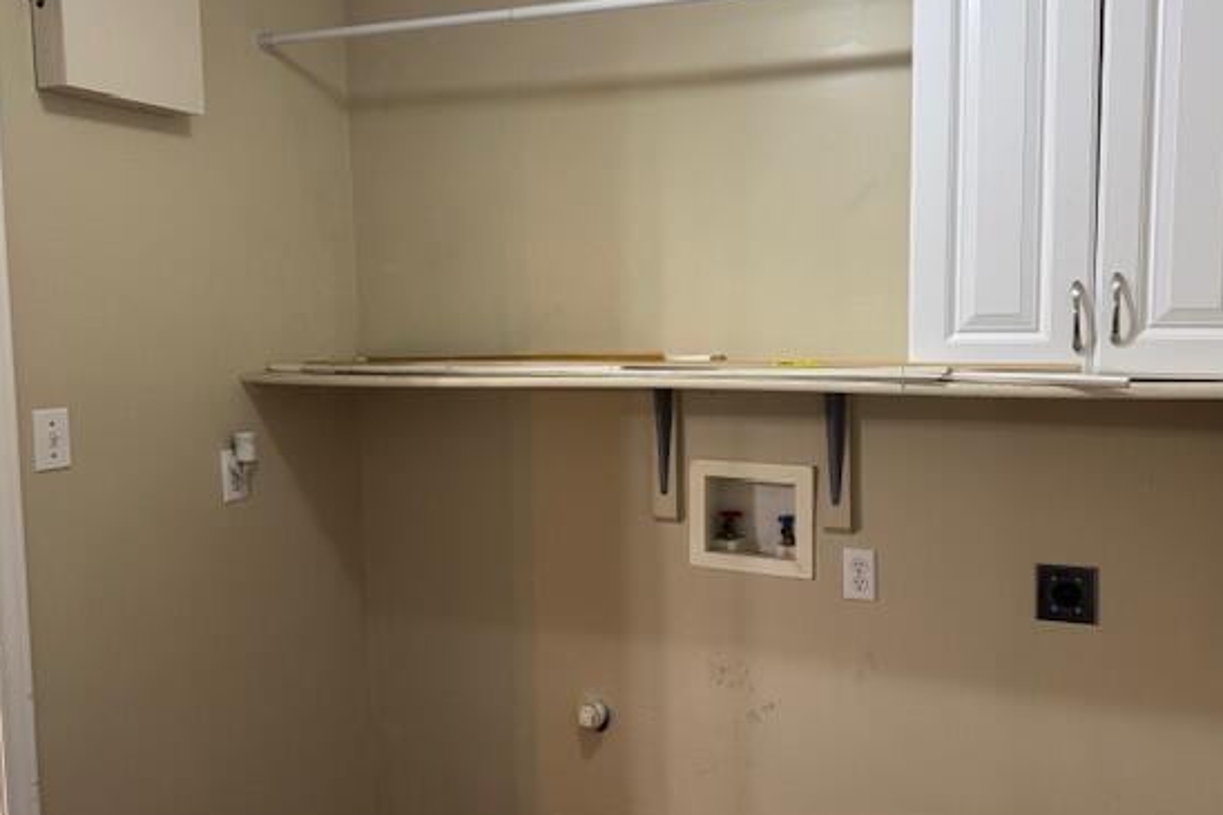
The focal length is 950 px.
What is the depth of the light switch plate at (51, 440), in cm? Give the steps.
Endpoints: (49, 407), (52, 471)
Actual size ≈ 11.4 cm
Size in the image = sqrt((52 - 49)^2 + (471 - 407)^2) = 64 px
Distance from the camera = focal length * actual size / size in the image = 950 * 11.4 / 64 = 169.2 cm
